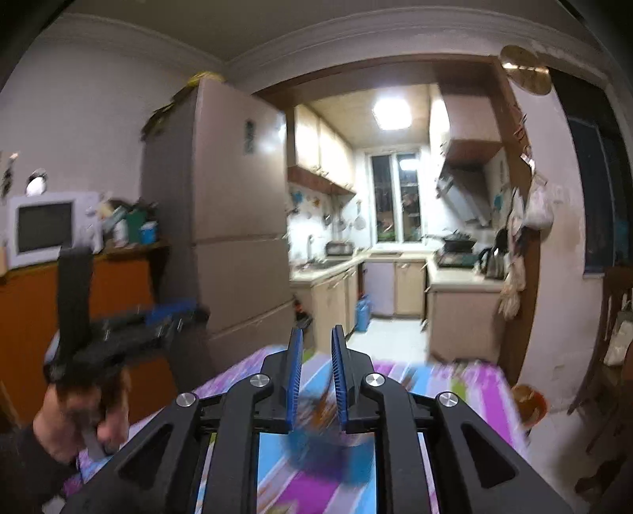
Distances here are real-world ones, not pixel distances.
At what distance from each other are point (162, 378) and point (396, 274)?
2.570m

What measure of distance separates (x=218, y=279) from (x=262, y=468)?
2.244ft

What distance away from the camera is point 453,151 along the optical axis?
1.346 meters

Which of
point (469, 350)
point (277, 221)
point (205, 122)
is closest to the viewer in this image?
point (205, 122)

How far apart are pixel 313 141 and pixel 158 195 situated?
5.104 feet

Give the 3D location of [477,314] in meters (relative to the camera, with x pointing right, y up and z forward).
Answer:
(0.980, -0.274, 1.222)

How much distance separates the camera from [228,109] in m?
0.810

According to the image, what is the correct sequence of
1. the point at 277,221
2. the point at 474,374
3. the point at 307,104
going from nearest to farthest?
the point at 474,374 → the point at 277,221 → the point at 307,104

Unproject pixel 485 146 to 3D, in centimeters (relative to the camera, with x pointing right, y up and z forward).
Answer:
(109.4, 79.2, 113.2)

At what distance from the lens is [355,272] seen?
2636 millimetres

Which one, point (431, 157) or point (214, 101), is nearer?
point (214, 101)

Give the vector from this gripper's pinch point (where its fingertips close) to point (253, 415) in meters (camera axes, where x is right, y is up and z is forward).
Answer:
(-0.020, -0.009, -0.065)

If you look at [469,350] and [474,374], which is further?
[469,350]

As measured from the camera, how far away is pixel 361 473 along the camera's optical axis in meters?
0.258

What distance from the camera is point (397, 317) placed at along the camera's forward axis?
2.915 metres

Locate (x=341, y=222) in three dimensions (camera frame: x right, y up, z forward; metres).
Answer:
(0.374, 0.673, 3.423)

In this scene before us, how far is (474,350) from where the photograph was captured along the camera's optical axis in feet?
4.130

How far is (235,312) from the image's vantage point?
3.051 ft

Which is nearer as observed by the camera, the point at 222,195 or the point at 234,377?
the point at 234,377

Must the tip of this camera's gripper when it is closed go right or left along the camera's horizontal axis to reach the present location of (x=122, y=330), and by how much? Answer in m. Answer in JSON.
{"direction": "left", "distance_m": 0.195}

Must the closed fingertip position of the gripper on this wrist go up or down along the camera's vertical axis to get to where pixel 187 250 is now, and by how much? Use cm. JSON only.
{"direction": "up", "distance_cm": 10.8}

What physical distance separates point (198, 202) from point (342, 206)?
2816 millimetres

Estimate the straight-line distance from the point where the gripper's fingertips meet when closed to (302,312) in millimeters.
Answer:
1619

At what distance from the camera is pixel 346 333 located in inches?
94.54

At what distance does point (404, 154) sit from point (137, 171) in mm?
3214

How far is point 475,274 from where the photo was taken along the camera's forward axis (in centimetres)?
144.9

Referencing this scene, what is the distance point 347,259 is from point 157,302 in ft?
7.299
